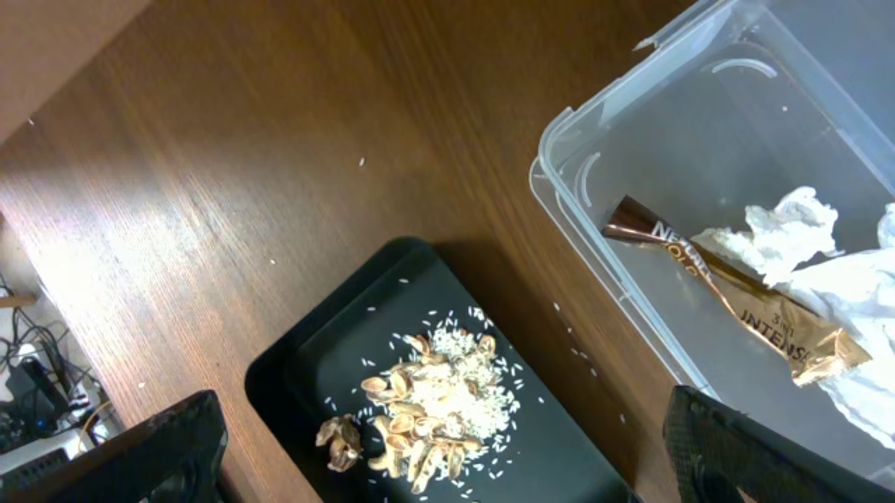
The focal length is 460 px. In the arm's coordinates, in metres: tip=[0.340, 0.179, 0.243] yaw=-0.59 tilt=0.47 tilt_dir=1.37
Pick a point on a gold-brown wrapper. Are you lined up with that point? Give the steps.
Gold-brown wrapper: pixel (815, 344)
Going straight down, the gripper lands at: (509, 291)
Gap right in the image ≈ 0.187 m
Gap up in the image ≈ -0.023 m
Image right, in the arm's axes = (cos(yaw), sin(yaw)) = (cos(-0.59), sin(-0.59)) = (0.831, -0.556)
Image up, in the arm's axes = (-sin(yaw), cos(yaw)) = (0.556, 0.831)
Move = gap right × image right + gap up × image up = 0.187 × (0.831, -0.556) + (-0.023) × (0.556, 0.831) = (0.143, -0.123) m
Goal = tip + move = (0.340, 0.179) + (0.143, -0.123) = (0.483, 0.056) m
Distance to move = √(0.143² + (-0.123)²) = 0.189 m
Lined up (within 0.02 m)? 0.189 ≥ 0.02, so no
